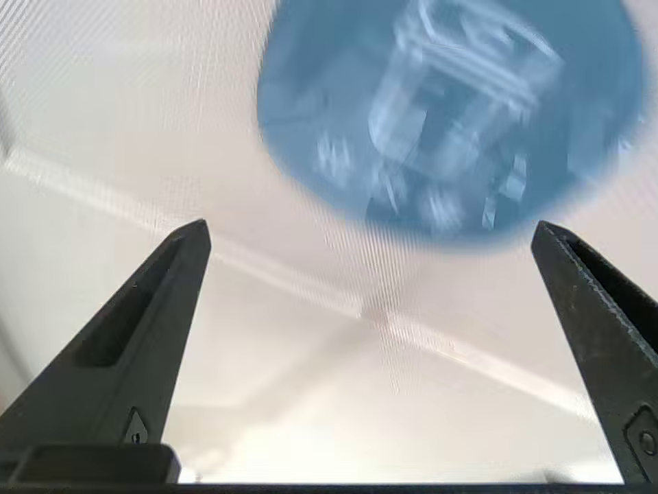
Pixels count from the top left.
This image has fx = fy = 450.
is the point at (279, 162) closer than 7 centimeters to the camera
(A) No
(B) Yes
A
